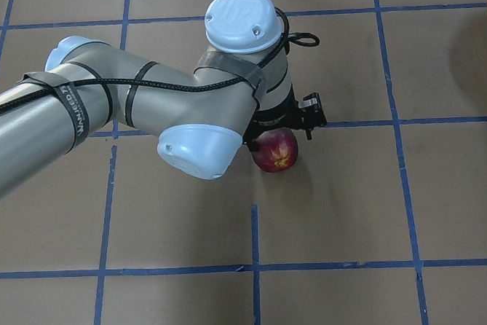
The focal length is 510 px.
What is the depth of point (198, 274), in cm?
78.5
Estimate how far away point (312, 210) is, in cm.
81.9
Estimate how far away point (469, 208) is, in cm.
80.4
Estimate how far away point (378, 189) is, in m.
0.83
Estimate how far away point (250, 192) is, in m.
0.84
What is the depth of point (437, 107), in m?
0.88
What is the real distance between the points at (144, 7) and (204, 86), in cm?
56.0
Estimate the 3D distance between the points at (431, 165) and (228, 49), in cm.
47.9
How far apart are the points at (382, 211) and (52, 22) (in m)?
0.71
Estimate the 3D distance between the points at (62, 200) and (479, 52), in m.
0.78
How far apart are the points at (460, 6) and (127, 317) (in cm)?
80.5
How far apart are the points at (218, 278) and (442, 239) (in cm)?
35.2
